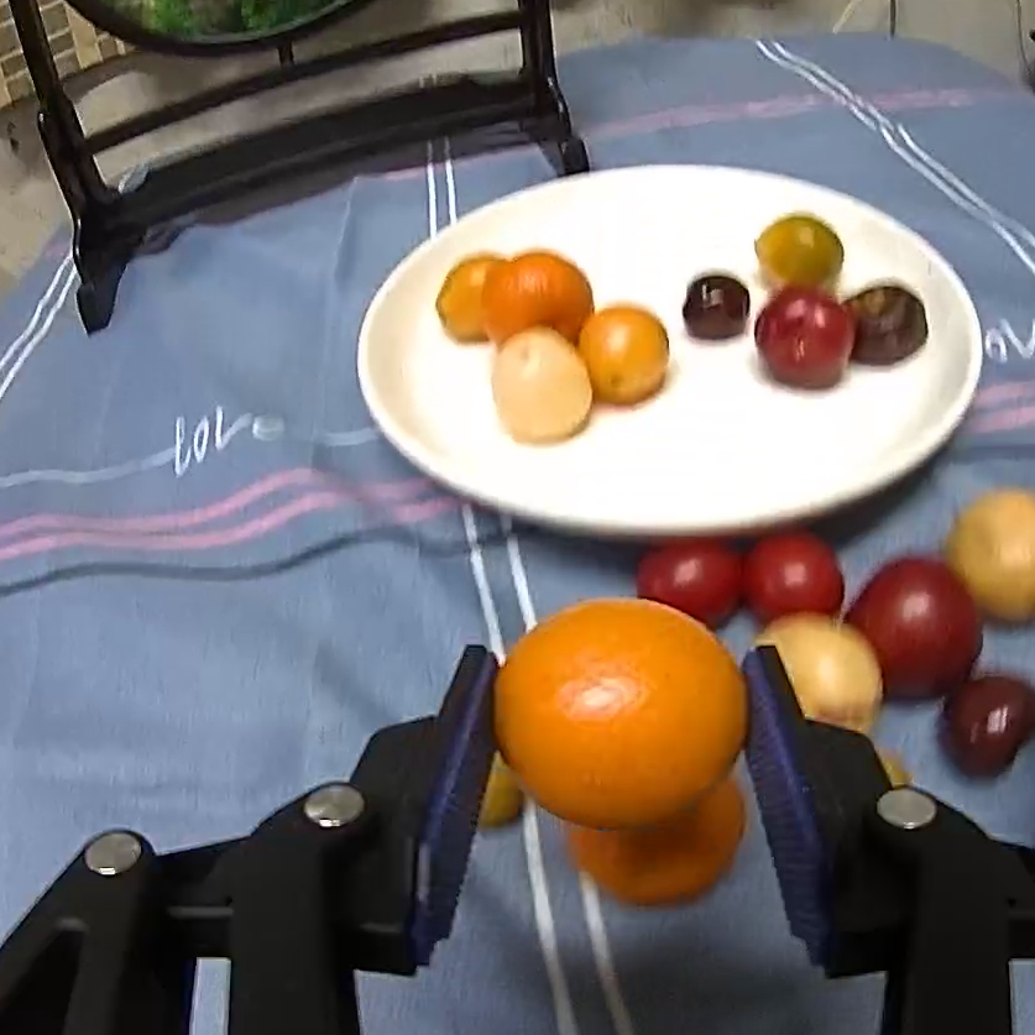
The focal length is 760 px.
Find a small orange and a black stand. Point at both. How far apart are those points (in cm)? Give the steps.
Small orange: pixel (531, 289), depth ≈ 28.3 cm
Black stand: pixel (119, 223), depth ≈ 43.5 cm
Difference across the image ≈ 33.8 cm
Depth difference = 43.5 - 28.3 = 15.2 cm
Total distance = sqrt(difference across the image^2 + depth difference^2) = sqrt(33.8^2 + 15.2^2) = 37.1 cm
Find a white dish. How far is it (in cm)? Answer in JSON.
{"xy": [730, 451], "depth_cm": 27.7}
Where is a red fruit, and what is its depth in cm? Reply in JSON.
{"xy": [915, 613], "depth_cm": 19.3}
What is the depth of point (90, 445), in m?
0.313
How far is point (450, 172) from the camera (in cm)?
49.6
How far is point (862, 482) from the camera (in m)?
0.220
